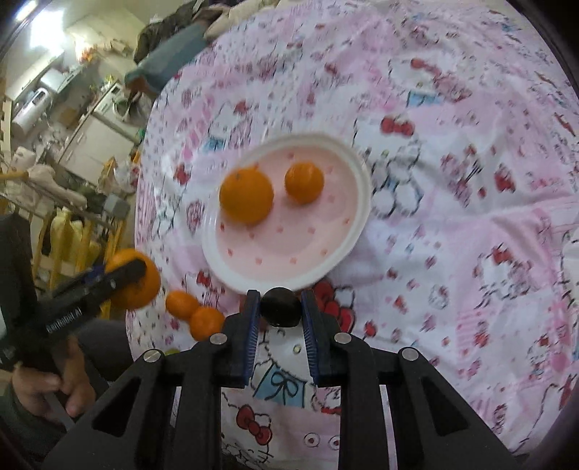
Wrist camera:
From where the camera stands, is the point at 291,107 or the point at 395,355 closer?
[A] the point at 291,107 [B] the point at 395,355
B
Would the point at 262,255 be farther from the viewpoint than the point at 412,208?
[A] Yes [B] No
A
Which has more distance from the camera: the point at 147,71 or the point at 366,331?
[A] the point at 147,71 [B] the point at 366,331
A
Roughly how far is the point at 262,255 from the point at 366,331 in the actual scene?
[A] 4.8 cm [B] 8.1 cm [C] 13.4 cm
C
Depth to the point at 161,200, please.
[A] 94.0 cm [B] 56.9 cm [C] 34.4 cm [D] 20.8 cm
C
